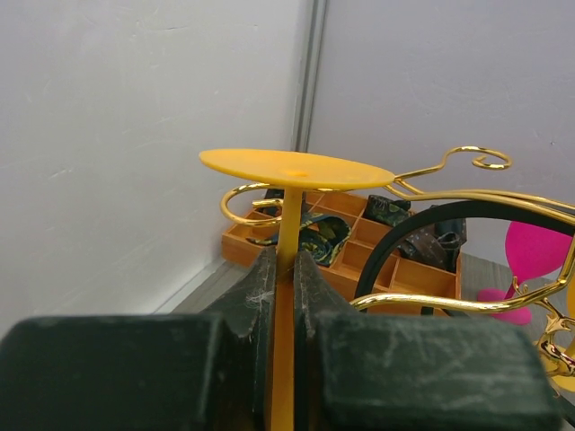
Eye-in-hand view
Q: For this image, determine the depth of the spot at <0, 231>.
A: It's roughly 26.4 cm from the lens.
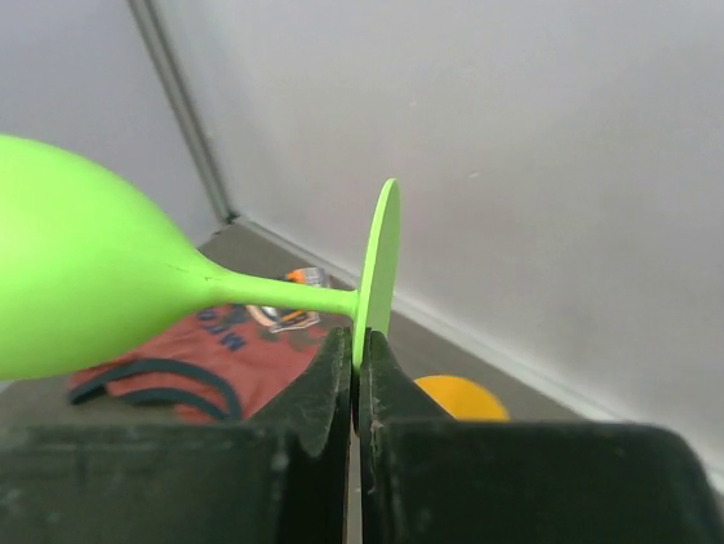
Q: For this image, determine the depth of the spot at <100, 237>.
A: It's roughly 13.9 cm from the lens.
